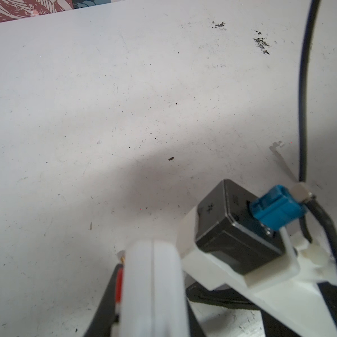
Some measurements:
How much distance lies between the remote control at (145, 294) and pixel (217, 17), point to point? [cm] 50.3 centimeters
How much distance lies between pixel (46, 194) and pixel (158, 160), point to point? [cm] 14.7 centimeters
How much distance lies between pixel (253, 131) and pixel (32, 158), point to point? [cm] 31.6 centimeters
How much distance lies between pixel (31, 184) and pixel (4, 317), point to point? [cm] 12.8 centimeters
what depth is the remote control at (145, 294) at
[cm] 6.3 centimeters
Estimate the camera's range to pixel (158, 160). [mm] 258 millimeters
